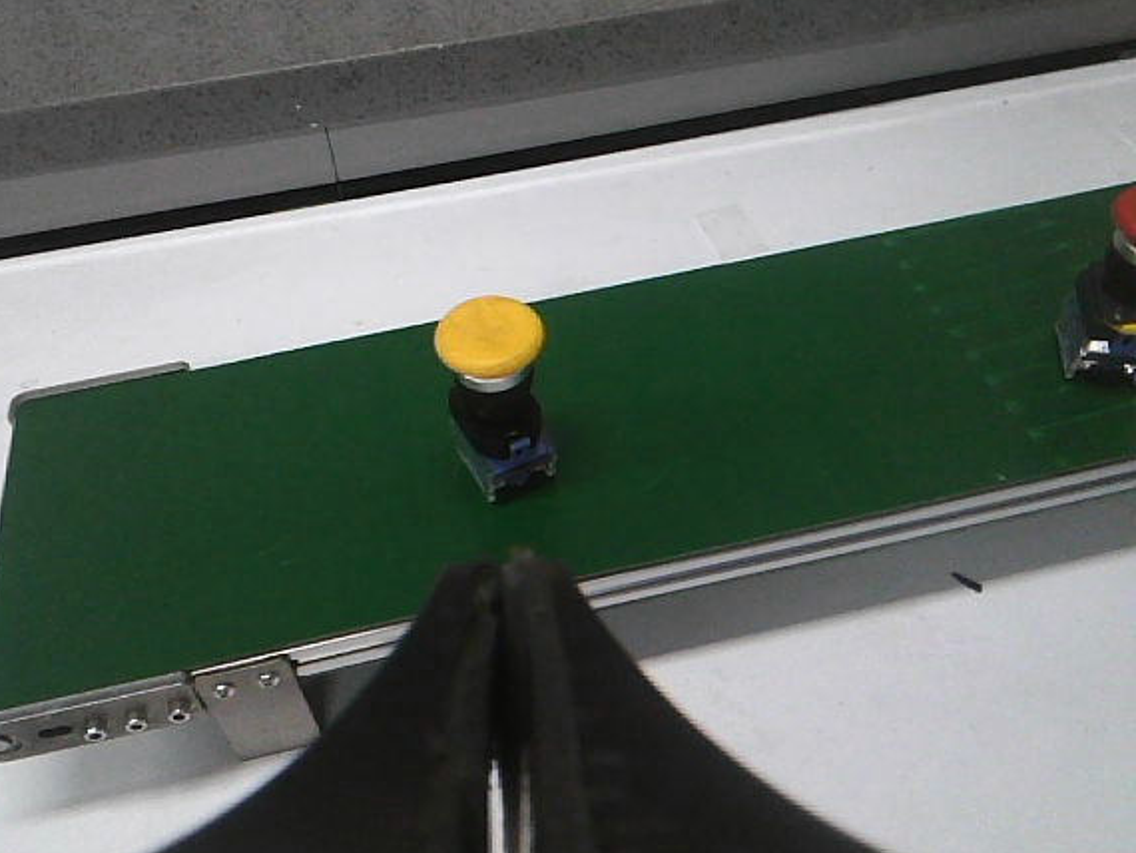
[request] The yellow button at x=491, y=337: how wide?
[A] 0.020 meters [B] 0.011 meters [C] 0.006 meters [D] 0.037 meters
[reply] [D]
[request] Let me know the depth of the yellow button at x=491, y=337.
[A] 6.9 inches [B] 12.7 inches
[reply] [B]
